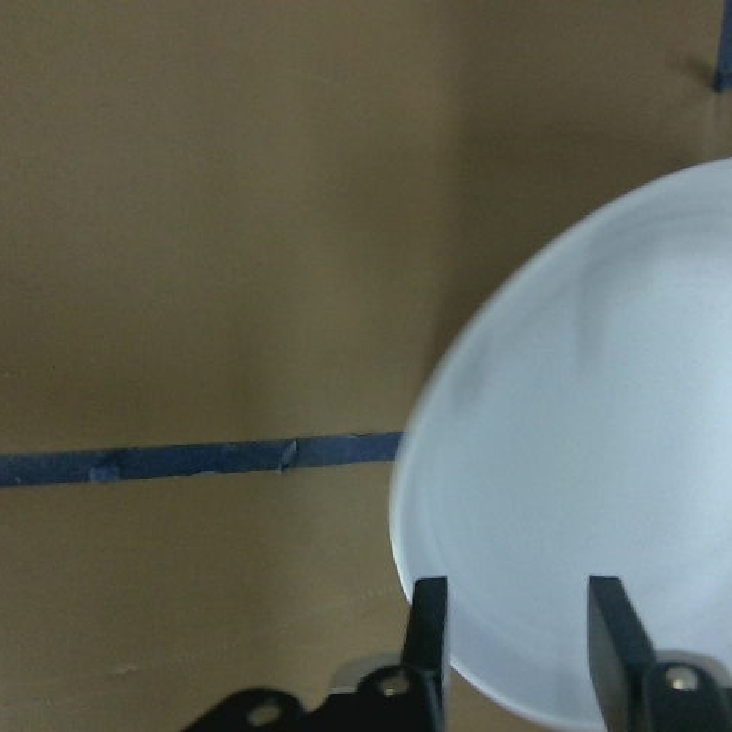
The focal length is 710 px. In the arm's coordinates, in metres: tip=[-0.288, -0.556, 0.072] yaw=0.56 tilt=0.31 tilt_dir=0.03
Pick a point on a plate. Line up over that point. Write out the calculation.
Plate: at (690, 407)
Spot straight below the gripper: (442, 494)
Error right in the image ≈ 0.090 m
Error up in the image ≈ 0.018 m
Image right, in the arm's axes = (cos(yaw), sin(yaw)) = (cos(0.56), sin(0.56)) = (0.847, 0.531)
Image up, in the arm's axes = (-sin(yaw), cos(yaw)) = (-0.531, 0.847)
Move = error right × image right + error up × image up = 0.090 × (0.847, 0.531) + 0.018 × (-0.531, 0.847) = (0.067, 0.063) m
Goal = tip + move = (-0.288, -0.556) + (0.067, 0.063) = (-0.221, -0.493) m
Length of the move = √(0.067² + 0.063²) = 0.092 m
Lined up before moving (within 0.02 m)? 0.092 ≥ 0.02, so no
